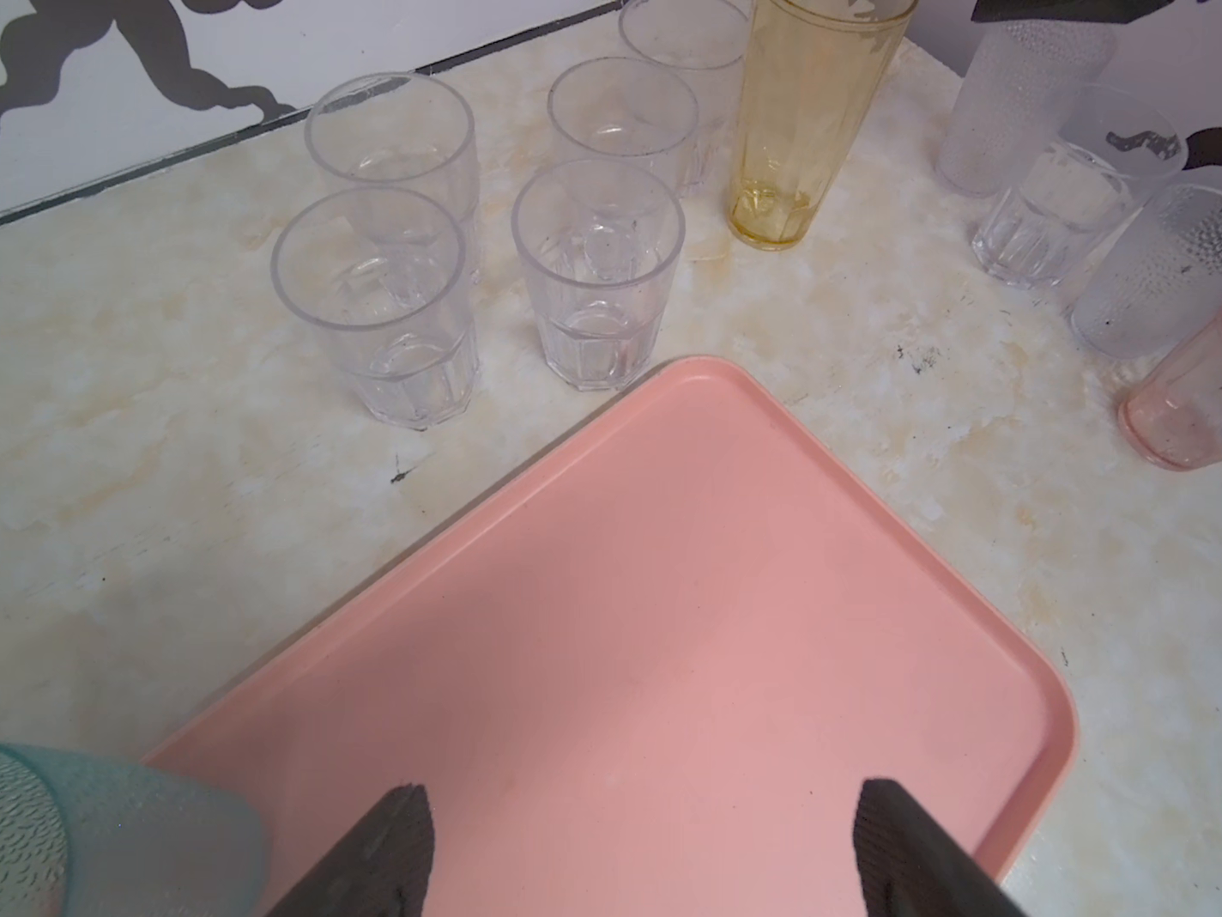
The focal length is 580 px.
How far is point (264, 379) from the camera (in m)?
0.332
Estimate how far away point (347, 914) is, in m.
0.071
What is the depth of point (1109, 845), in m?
0.260
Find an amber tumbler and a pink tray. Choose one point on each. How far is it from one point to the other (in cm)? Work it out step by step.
Amber tumbler: pixel (820, 45), depth ~ 29.4 cm
Pink tray: pixel (677, 641), depth ~ 28.2 cm
Difference in the image plane ~ 29.1 cm
Depth difference = 29.4 - 28.2 = 1.2 cm
Straight-line distance = sqrt(difference in the image plane**2 + depth difference**2) = sqrt(29.1**2 + 1.2**2) = 29.1 cm
